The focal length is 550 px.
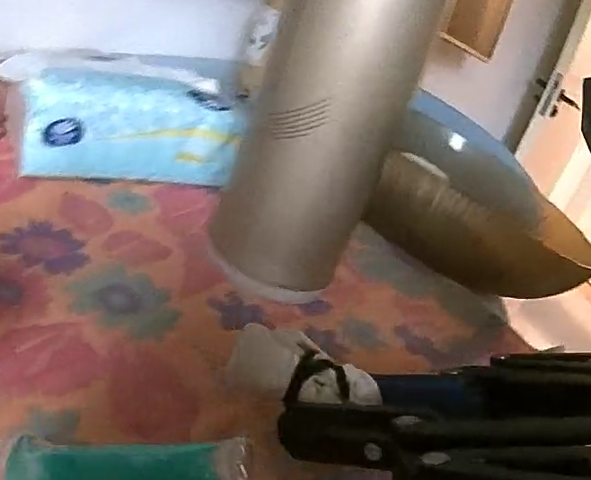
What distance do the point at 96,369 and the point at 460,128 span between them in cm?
56.5

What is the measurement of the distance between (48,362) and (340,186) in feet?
0.490

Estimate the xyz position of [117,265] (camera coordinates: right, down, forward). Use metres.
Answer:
(-0.083, 0.011, 0.248)

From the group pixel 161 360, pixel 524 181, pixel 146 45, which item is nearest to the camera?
pixel 161 360

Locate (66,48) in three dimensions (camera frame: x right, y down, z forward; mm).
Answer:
(-231, -222, 548)

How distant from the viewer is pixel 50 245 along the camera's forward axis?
0.800 ft

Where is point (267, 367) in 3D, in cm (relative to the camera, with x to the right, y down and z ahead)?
(-1.0, 4.7, 20.3)

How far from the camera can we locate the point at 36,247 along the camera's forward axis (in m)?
0.239

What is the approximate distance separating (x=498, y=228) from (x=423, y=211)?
4.8cm

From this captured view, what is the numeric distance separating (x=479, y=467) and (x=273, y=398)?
10.0 centimetres

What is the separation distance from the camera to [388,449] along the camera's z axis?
156mm

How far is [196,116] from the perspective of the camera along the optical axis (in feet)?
1.023

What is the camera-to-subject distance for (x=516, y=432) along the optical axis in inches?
5.61

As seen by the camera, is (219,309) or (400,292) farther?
(400,292)

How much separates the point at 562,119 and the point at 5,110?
2093 mm

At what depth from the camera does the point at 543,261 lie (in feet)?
1.091

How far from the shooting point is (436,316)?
32.8 centimetres

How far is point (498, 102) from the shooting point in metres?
1.623

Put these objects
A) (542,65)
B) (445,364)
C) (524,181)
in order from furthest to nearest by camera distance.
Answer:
(542,65)
(524,181)
(445,364)

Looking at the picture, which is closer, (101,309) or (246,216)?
(101,309)

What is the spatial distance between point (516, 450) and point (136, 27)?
0.608m

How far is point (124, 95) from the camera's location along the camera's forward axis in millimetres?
289

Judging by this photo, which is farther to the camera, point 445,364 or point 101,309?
point 445,364
